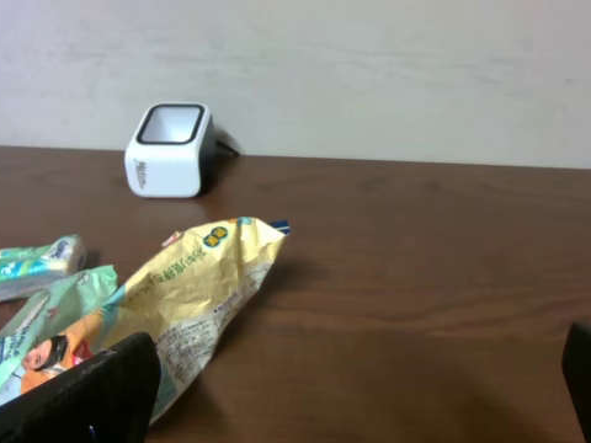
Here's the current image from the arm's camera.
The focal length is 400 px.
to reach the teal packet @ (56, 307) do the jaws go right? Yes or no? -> no
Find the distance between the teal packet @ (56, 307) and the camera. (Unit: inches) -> Relative to the camera, the teal packet @ (56, 307) sits at a depth of 10.7 inches.
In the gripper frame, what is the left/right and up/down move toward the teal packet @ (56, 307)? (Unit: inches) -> In the gripper's frame, pointing the fingers straight at the teal packet @ (56, 307) calls for a shift of 8.1 inches to the left and 3.8 inches down.
